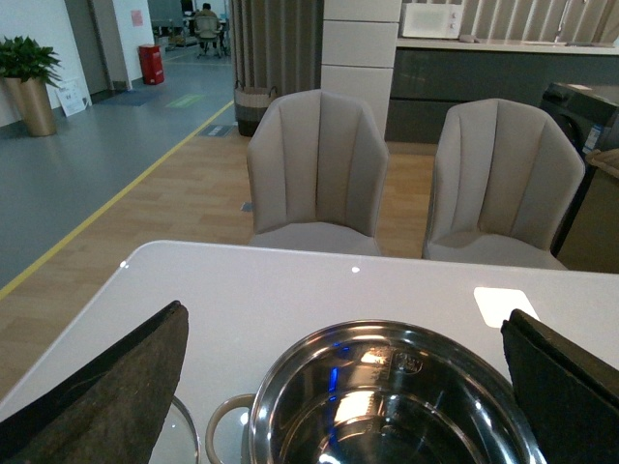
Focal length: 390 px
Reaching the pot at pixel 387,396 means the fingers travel 0.075 m to the right, 0.284 m down and 0.194 m forward.
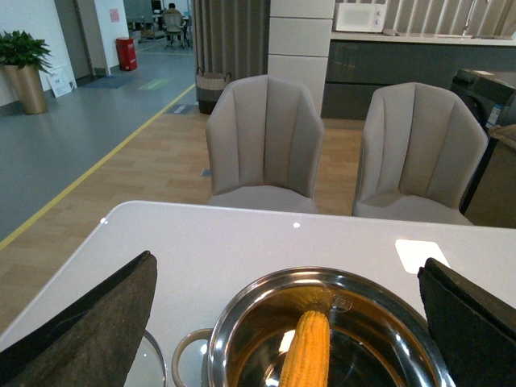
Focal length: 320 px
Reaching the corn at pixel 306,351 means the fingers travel 0.043 m to the right, 0.234 m down and 0.131 m forward.
